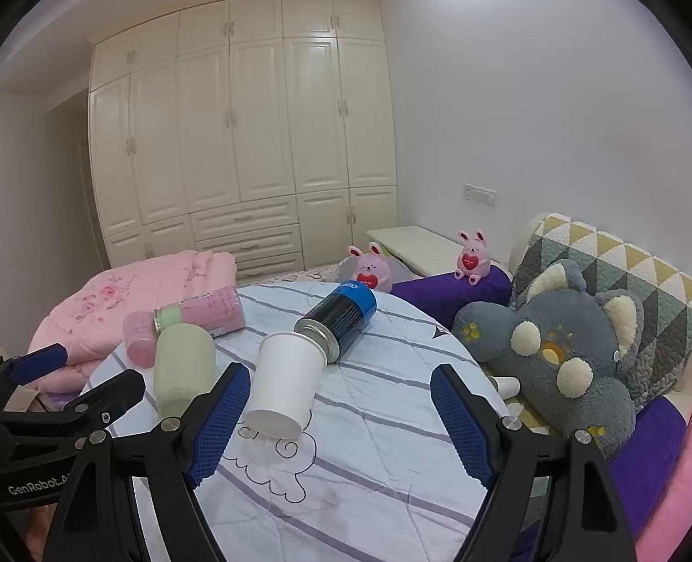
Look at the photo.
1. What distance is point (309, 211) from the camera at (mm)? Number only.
2017
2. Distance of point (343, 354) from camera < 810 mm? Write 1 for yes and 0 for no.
1
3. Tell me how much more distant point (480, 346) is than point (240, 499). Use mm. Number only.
535
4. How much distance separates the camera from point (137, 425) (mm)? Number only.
221
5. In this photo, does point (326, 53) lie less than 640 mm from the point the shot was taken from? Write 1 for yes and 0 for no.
0
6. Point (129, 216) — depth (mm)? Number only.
1596
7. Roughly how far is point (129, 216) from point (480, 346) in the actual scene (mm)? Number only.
2265
